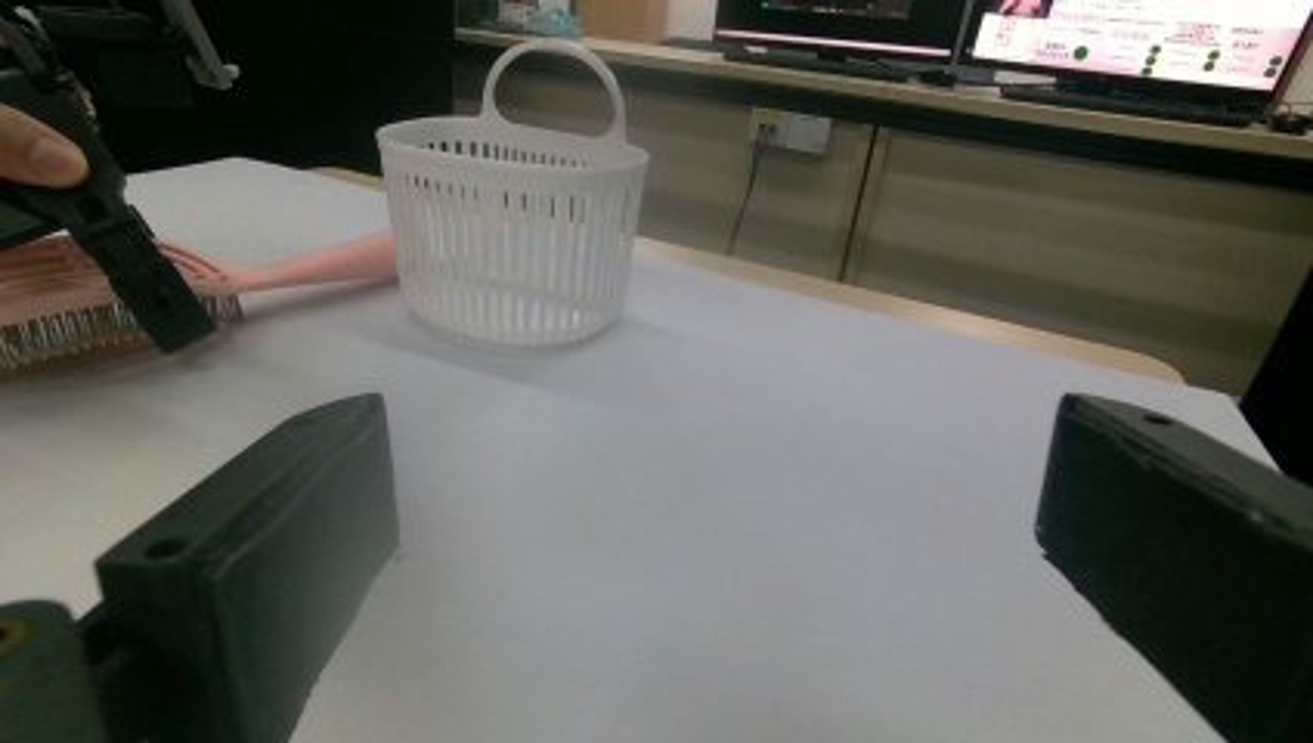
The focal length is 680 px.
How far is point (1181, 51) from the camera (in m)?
1.361
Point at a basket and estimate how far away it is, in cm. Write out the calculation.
Location: (512, 233)
Opposite edges: (393, 218), (646, 175)
Apparent size = sqrt((646 - 393)^2 + (218 - 175)^2) = 257 px
Actual size: about 12.8 cm
Distance = focal length * actual size / apparent size = 680 * 12.8 / 257 = 33.9 cm
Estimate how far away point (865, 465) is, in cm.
27.9
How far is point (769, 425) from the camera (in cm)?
30.0
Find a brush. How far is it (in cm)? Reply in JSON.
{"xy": [295, 267], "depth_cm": 35.2}
